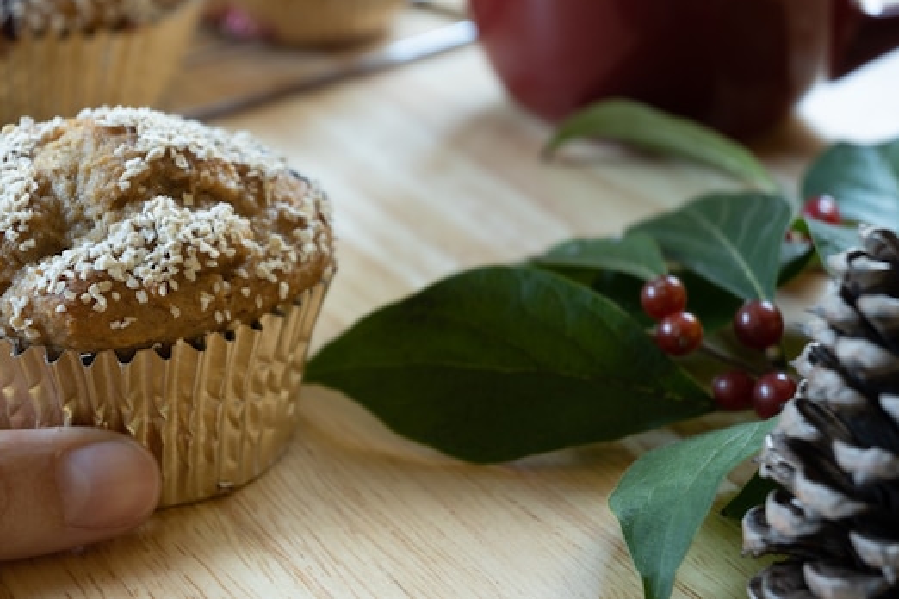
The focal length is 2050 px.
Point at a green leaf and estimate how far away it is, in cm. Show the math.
Position in the image: (508, 365)
Edge pixels: (312, 358), (708, 396)
Apparent size = √((708 − 312)² + (396 − 358)²) = 398 px
Real size ≈ 6.6 cm
Depth = focal length × real size ÷ apparent size = 2050 × 6.6 ÷ 398 = 34.0 cm
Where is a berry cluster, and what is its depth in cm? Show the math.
Position in the image: (746, 331)
Edge pixels: (644, 284), (791, 396)
Apparent size = √((791 − 644)² + (396 − 284)²) = 185 px
Real size ≈ 3.1 cm
Depth = focal length × real size ÷ apparent size = 2050 × 3.1 ÷ 185 = 34.4 cm
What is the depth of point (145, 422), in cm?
32.4
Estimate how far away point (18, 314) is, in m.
0.315
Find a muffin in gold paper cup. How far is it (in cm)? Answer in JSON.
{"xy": [121, 290], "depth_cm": 31.5}
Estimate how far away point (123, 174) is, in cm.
32.7
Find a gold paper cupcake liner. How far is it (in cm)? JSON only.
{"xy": [138, 395], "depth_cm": 32.0}
